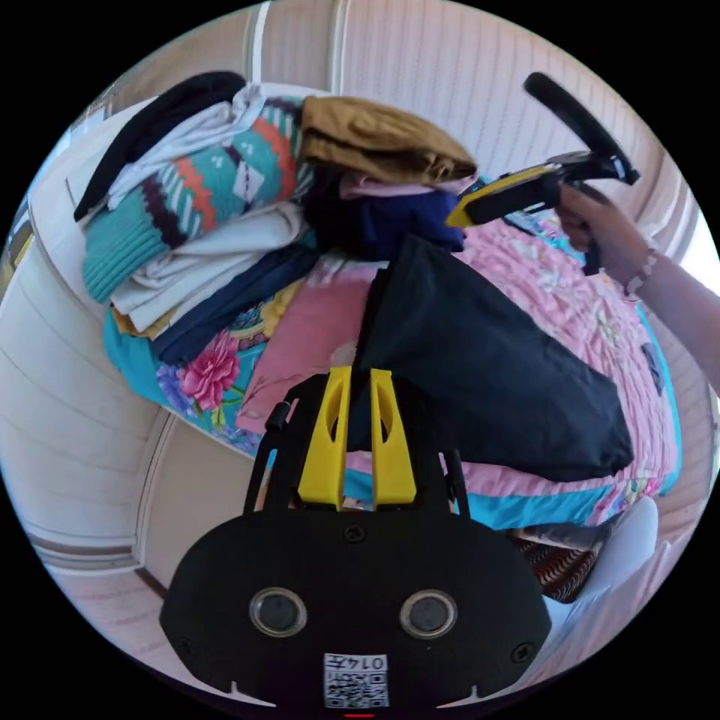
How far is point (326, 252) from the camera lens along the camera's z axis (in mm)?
433

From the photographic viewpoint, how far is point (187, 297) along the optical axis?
26.8 centimetres

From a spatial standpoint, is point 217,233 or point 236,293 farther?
point 236,293

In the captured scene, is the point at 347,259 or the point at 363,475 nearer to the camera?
the point at 363,475

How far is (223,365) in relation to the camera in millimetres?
313

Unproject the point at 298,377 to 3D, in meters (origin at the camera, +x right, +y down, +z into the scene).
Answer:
(-0.095, 0.015, 0.301)

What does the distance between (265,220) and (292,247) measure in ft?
0.373

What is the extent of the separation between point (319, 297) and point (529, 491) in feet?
1.651

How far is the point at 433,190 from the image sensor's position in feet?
1.016

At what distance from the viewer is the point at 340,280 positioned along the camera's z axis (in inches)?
15.11

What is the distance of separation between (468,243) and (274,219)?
527 millimetres

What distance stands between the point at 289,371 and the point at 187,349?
20.6cm

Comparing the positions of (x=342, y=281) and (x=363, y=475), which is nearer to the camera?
(x=363, y=475)

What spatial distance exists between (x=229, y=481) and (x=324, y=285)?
3.383 feet

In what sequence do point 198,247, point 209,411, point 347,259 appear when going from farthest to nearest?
point 347,259, point 209,411, point 198,247

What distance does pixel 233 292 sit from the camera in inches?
13.08

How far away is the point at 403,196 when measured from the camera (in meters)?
0.290

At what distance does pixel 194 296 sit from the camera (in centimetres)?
28.6

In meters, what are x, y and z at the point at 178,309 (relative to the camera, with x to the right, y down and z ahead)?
(-0.316, -0.099, 0.268)

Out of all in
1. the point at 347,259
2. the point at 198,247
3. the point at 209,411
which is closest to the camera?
the point at 198,247

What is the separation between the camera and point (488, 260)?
1.604 feet

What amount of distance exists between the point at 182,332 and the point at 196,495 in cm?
101.6

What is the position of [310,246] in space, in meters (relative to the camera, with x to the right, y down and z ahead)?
(-0.120, -0.268, 0.417)
